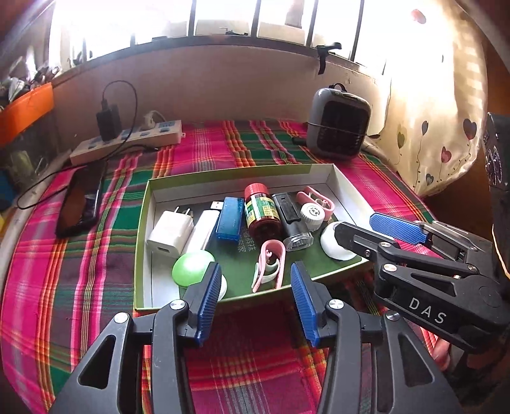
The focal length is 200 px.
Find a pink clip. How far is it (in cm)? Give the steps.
Pixel: (303, 197)
Opposite edges: (300, 191), (332, 213)
Size in pixels = sqrt((332 - 300)^2 + (213 - 191)^2) = 39 px
Real size: about 4.6 cm
Distance = focal length * real size / size in pixels = 200 * 4.6 / 39 = 23.6 cm
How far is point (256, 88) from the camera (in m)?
0.396
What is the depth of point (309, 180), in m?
0.261
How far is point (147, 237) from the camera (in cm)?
16.7
